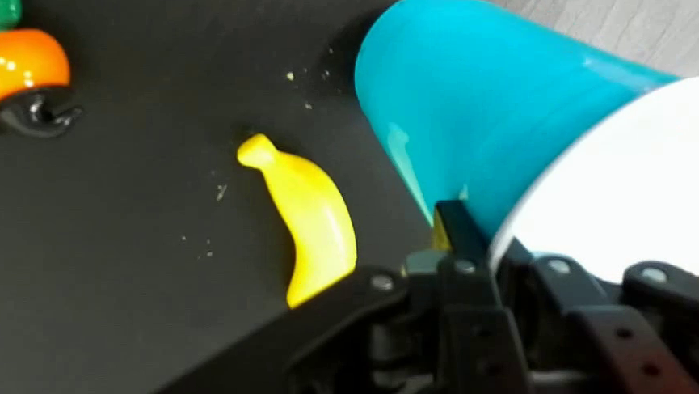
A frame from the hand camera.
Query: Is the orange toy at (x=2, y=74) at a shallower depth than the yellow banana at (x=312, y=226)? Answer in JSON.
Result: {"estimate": true}
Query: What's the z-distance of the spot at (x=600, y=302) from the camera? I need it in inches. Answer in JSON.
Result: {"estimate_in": 4}
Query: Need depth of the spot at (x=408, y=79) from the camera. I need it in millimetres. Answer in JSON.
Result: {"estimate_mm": 201}
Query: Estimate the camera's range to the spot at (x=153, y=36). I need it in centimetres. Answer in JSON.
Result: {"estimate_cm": 24}
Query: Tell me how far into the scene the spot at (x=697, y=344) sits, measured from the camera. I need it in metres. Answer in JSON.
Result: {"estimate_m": 0.11}
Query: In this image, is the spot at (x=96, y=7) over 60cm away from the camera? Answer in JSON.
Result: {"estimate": false}
